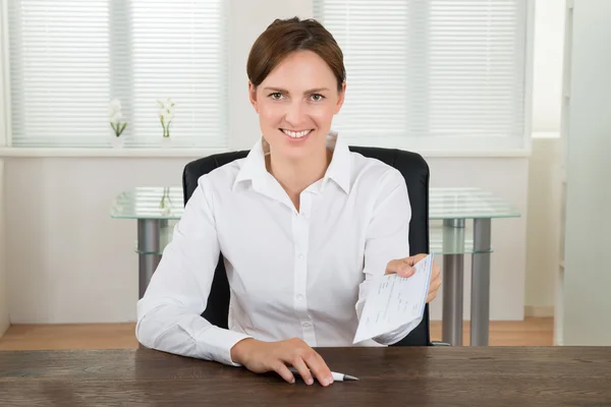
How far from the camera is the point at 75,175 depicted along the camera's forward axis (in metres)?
4.54

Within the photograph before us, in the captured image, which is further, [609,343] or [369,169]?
[609,343]

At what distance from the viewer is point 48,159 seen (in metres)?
4.52

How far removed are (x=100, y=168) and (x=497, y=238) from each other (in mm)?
2090

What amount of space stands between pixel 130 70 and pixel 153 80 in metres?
0.12

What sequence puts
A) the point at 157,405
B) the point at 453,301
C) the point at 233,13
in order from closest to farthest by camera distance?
the point at 157,405
the point at 453,301
the point at 233,13

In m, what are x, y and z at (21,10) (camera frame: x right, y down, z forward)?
(-1.44, -0.98, 4.52)

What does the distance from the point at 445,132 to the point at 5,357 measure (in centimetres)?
344

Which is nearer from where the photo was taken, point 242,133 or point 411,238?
point 411,238

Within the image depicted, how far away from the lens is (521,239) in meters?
4.65

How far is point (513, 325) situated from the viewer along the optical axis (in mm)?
4641

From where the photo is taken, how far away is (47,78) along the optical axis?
458 cm

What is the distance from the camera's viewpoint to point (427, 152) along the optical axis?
15.0 feet

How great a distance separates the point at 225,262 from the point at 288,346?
0.60 metres

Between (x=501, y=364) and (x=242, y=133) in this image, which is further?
(x=242, y=133)

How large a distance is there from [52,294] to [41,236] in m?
0.31

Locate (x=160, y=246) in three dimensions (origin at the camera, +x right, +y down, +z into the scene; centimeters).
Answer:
(-48, 14, 294)

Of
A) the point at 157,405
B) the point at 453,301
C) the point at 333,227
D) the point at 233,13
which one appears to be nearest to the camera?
the point at 157,405

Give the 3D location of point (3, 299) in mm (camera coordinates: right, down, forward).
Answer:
(-1532, 488, 4504)

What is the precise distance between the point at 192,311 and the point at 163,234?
119 cm

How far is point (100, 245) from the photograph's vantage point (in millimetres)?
4598

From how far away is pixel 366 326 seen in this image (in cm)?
144

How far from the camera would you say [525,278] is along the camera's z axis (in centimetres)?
482
